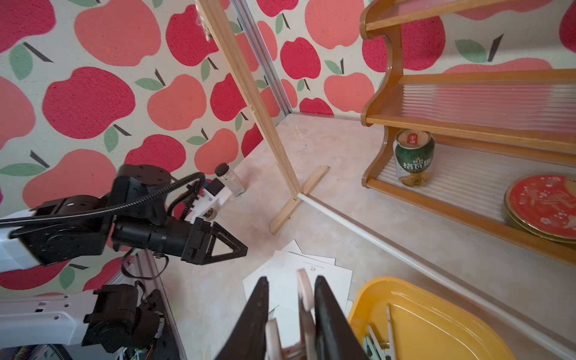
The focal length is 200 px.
Which lies at a shorter distance from the camera: the peg located at (x=304, y=289) or the spot at (x=479, y=216)?
the peg located at (x=304, y=289)
If I drew a straight line from the peg located at (x=304, y=289) to the spot at (x=459, y=151), how long would it be? Use centimetres. Round it.
51 cm
Given 70 cm, is the spot at (x=436, y=222) nearer the camera than that?
yes
